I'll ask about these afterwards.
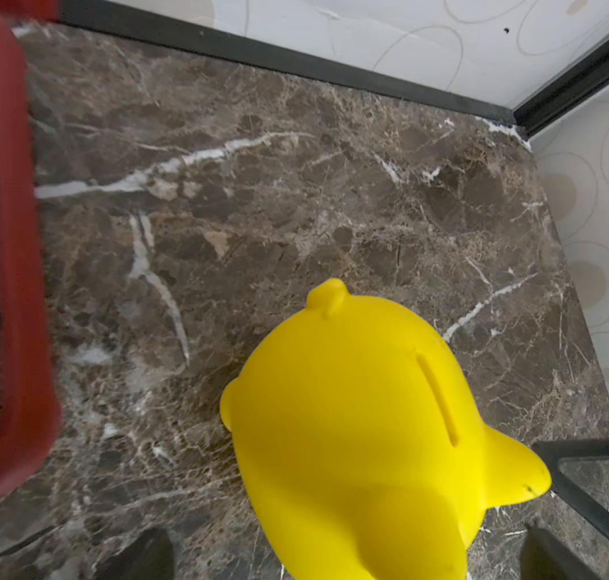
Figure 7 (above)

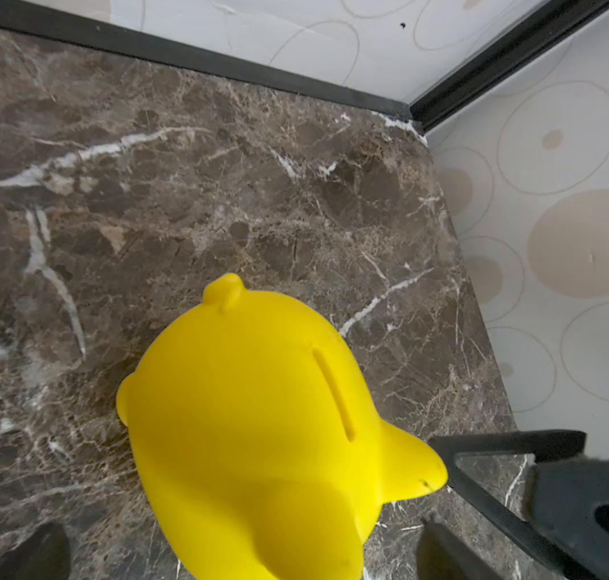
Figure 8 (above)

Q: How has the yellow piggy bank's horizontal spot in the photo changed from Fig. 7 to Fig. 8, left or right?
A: Left
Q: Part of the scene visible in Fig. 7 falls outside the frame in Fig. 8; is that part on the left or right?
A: Left
